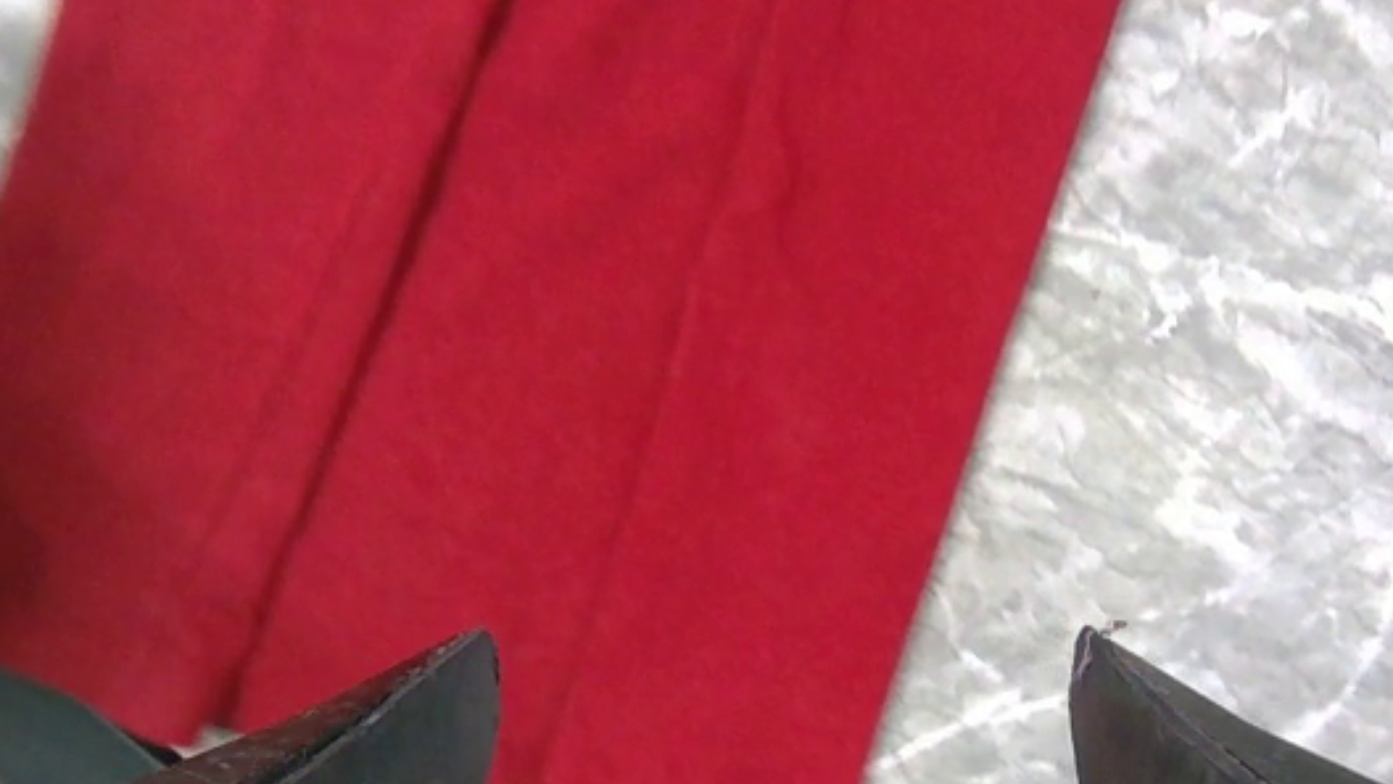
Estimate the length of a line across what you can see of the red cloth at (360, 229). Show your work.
Real span ≈ 28.0 cm
Endpoints: (27, 121), (972, 430)
Span in the image = √((972 − 27)² + (430 − 121)²) = 994 px
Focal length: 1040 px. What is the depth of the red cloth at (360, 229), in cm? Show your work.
Distance = focal length × real span / span in the image = 1040 × 28.0 / 994 = 29.3 cm
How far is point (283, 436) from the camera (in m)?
0.292
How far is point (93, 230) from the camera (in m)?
0.290
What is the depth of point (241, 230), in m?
0.289
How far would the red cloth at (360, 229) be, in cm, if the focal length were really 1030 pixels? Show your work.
Distance = focal length × real span / span in the image = 1030 × 28.0 / 994 = 29.0 cm
